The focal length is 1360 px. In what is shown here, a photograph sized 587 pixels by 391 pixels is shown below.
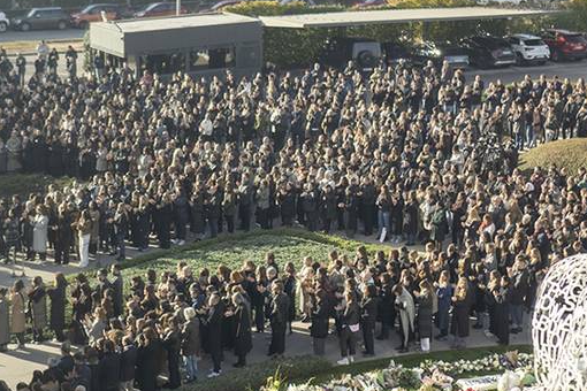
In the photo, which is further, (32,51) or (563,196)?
(32,51)

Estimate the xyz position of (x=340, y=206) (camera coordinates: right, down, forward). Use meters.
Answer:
(0.98, 0.23, 28.62)

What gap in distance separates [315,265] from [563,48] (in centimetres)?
3074

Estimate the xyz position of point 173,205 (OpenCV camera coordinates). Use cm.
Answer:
(-241, 20, 2751)

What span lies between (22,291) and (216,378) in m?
3.72

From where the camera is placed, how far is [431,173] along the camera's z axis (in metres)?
29.1

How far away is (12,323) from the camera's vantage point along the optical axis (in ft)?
72.7

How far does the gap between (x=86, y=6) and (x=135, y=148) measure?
115 feet

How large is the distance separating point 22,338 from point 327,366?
5.04m

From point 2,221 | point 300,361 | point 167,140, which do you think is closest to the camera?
point 300,361

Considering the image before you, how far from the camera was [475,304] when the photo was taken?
908 inches

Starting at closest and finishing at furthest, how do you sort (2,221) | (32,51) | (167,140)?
(2,221), (167,140), (32,51)

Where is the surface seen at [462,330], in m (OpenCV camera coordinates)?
(2.82, 2.26, 22.70)

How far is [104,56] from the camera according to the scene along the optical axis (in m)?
41.5

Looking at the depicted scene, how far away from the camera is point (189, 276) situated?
22607 millimetres

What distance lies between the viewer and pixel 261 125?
1351 inches

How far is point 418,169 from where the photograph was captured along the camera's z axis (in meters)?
29.7

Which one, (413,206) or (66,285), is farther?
(413,206)

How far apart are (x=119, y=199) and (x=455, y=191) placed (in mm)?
6827

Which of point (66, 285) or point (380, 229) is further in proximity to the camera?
point (380, 229)

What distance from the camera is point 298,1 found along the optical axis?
58075mm

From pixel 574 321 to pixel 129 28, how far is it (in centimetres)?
2709

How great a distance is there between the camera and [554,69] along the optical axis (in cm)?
4991
